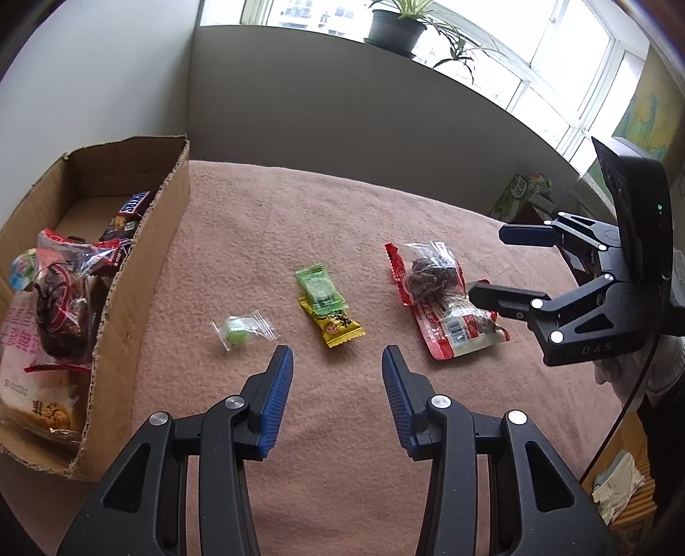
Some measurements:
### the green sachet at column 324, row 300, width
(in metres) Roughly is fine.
Approximately 0.02 metres

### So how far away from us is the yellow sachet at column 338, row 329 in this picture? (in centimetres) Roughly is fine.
Approximately 17 centimetres

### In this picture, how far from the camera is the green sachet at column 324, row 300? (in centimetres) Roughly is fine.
Approximately 19 centimetres

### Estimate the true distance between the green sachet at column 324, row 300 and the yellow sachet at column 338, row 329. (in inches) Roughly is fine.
Approximately 1 inch

